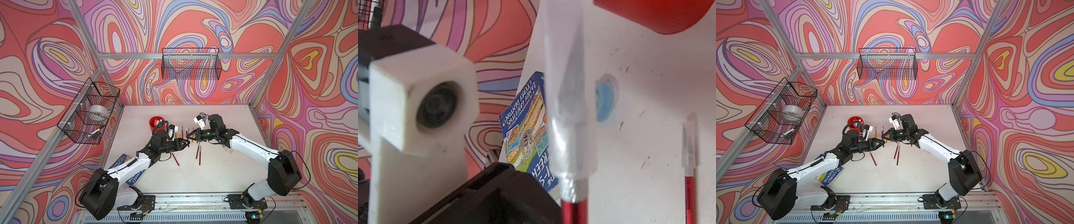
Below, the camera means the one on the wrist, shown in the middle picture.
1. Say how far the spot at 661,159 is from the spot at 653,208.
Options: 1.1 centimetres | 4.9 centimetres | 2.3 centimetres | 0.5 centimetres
4.9 centimetres
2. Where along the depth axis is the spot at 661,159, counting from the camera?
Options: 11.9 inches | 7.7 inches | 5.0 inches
11.9 inches
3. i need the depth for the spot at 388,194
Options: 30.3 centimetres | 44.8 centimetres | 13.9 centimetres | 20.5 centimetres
13.9 centimetres
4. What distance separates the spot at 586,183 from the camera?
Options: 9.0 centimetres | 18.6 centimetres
9.0 centimetres
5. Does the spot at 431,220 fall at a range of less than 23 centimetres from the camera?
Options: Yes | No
Yes
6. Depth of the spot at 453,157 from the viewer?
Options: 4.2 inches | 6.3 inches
6.3 inches
